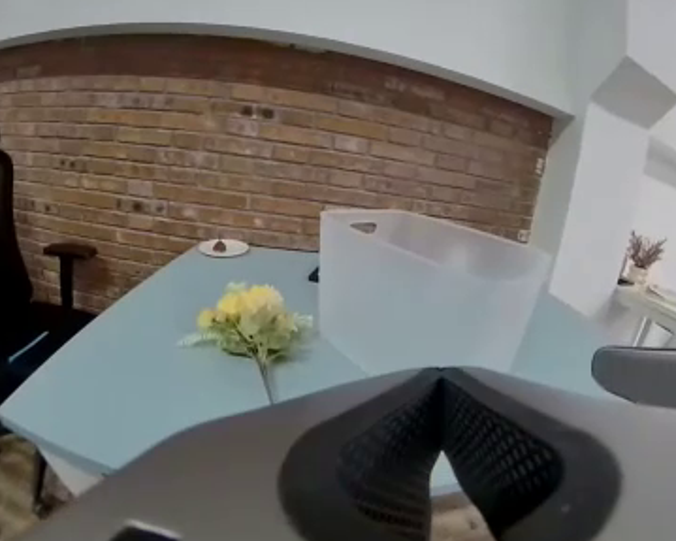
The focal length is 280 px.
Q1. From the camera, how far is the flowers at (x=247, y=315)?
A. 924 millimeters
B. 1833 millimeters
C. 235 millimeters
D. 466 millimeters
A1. D

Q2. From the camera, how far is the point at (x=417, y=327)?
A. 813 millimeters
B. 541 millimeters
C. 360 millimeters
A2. C

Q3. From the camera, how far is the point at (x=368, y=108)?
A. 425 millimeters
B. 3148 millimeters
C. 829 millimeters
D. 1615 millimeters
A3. C

